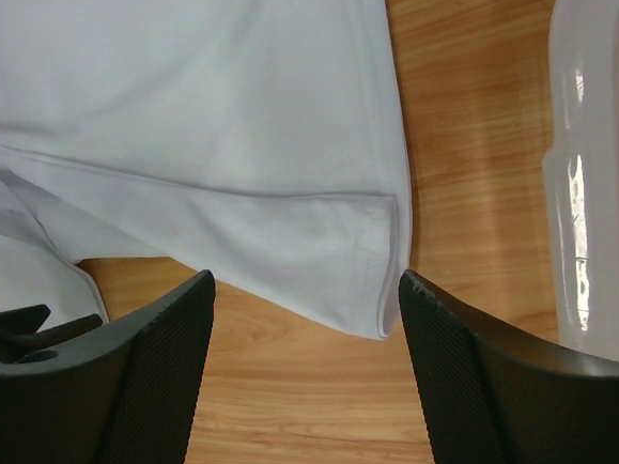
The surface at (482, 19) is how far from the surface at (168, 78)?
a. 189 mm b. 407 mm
a
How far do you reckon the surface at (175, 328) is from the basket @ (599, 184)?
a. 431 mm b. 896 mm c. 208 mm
c
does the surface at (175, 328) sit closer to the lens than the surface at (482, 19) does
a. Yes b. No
a
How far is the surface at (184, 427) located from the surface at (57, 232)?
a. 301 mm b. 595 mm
a
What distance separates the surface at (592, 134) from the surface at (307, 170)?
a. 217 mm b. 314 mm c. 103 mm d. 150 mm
d
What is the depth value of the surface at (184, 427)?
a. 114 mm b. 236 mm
a
